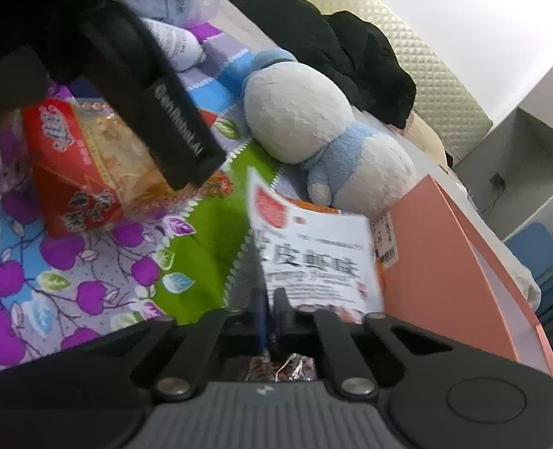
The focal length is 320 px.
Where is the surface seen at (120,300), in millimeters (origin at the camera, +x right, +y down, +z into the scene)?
(-77, 38, 139)

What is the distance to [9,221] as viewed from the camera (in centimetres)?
11.6

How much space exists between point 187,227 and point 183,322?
0.073 metres

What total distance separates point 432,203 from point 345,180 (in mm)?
100

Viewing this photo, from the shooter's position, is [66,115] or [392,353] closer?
[392,353]

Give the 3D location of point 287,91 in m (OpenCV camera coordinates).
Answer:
(0.012, -0.140, 0.313)

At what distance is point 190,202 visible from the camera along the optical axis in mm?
225

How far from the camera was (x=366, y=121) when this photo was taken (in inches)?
26.88

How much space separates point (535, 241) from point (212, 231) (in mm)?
1982

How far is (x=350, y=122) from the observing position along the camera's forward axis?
334 mm

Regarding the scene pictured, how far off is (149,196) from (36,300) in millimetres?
102

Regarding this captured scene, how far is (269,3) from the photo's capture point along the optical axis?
21.94 inches

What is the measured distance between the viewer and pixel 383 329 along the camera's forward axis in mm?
82

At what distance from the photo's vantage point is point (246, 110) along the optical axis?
33.4 cm

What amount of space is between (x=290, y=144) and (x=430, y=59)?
68.58 inches

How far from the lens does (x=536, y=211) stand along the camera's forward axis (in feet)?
4.820

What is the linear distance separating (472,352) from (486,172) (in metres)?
2.307

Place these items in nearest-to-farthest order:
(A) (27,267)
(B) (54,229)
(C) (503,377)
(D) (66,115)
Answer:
(C) (503,377)
(A) (27,267)
(B) (54,229)
(D) (66,115)

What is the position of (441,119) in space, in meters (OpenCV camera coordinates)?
(1.029, -0.649, 1.687)

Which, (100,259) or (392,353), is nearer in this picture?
(392,353)

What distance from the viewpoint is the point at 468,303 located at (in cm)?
14.7

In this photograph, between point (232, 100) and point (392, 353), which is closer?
point (392, 353)

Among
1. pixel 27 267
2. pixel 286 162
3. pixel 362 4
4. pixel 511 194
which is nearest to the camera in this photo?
pixel 27 267
